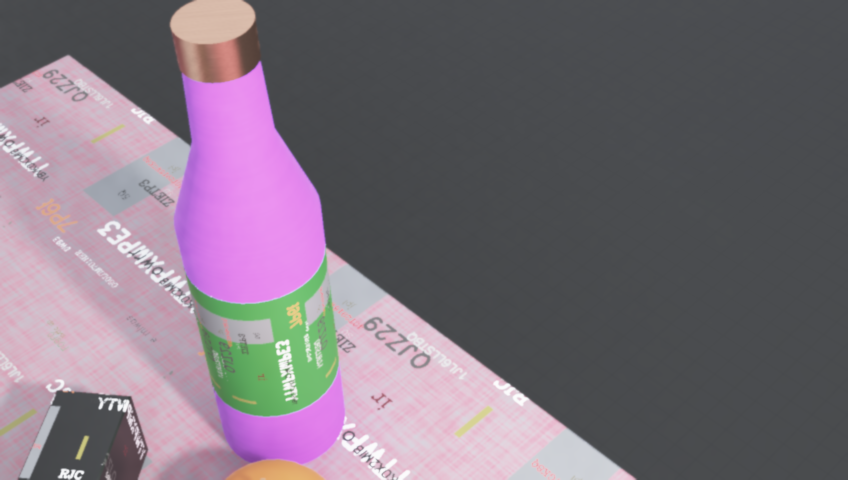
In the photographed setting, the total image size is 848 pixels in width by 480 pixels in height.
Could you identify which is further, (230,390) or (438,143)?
(438,143)

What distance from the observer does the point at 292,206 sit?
0.468 meters

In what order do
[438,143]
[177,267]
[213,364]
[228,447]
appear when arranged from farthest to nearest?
[438,143]
[177,267]
[228,447]
[213,364]

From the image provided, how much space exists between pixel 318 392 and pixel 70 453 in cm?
11.1

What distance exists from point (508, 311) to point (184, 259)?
1231 millimetres

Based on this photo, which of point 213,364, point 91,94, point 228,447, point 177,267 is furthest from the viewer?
point 91,94

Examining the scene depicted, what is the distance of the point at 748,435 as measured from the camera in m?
1.527

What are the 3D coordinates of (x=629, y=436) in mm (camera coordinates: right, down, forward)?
(265, 253, 1531)

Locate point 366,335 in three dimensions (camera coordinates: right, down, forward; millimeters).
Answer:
(-30, 50, 621)

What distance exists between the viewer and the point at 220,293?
48.1 centimetres

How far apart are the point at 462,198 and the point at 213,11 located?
1.447 meters

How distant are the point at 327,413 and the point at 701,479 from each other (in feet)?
3.380

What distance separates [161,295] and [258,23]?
1657mm

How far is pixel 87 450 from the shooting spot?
521mm

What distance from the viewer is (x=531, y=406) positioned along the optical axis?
23.02 inches

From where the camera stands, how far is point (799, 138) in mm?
1950

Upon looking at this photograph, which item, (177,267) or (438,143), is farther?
(438,143)

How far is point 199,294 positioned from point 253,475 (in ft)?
0.258

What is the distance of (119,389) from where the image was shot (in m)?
0.600

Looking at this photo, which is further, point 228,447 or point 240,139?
point 228,447

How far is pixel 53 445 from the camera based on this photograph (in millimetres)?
523

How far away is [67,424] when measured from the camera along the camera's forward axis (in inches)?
20.91

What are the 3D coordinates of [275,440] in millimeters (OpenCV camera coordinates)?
(-68, 92, 547)
